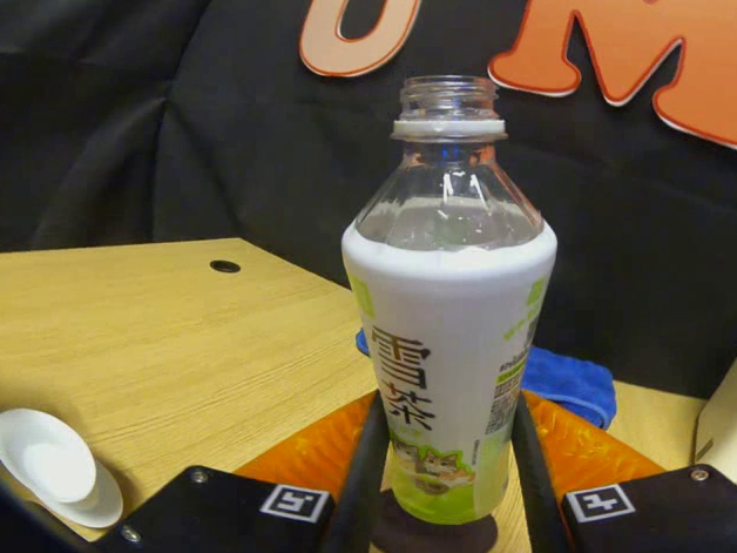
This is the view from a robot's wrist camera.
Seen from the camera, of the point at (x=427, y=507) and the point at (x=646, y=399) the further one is the point at (x=646, y=399).
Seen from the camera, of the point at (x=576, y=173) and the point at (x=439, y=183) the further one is the point at (x=576, y=173).
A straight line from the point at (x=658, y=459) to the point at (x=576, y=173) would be 38 cm long.
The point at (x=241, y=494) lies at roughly 8 cm from the camera.
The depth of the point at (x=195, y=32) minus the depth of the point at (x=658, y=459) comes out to 43 cm.
